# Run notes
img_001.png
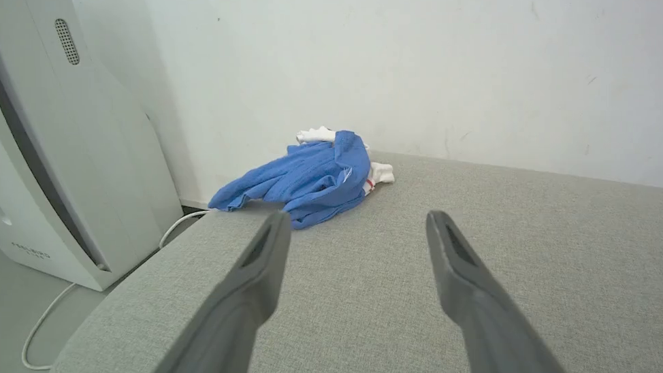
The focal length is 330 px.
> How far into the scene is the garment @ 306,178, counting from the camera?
around 40.8 cm
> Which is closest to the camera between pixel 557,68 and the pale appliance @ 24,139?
pixel 557,68
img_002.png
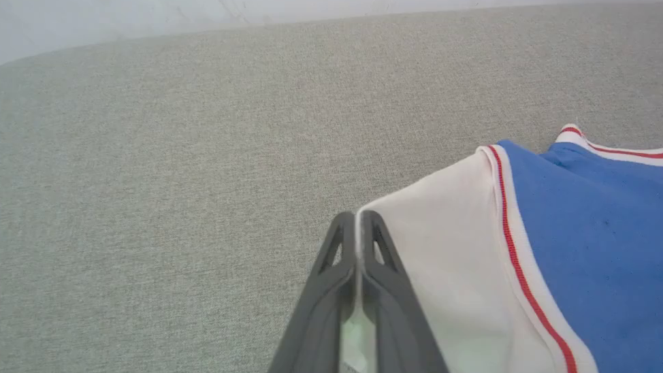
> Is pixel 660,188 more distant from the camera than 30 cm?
no
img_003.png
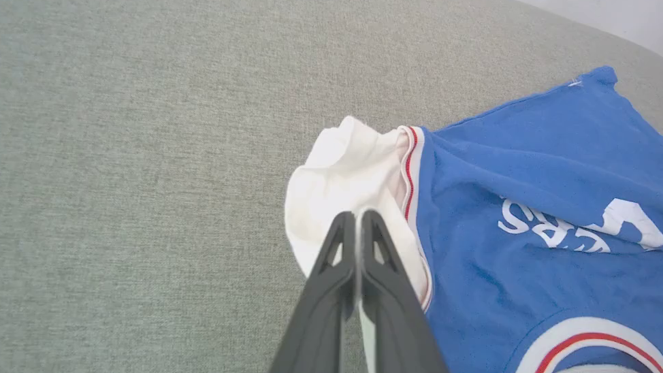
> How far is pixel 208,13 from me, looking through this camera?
around 25.6 cm
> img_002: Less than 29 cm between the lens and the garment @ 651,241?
yes
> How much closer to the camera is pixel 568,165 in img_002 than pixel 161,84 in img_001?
76.5 cm
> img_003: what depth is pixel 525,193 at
around 21.3 cm
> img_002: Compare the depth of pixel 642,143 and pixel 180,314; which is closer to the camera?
pixel 180,314
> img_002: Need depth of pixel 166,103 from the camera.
around 29.3 cm
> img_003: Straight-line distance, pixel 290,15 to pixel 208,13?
around 6.0 cm
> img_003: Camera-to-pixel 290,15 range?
around 27.4 cm
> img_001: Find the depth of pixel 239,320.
around 7.3 cm
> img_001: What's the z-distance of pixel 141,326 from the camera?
around 31.7 cm
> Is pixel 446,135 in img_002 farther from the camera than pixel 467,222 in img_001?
no
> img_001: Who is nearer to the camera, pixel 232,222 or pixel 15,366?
pixel 232,222
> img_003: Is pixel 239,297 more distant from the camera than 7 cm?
yes
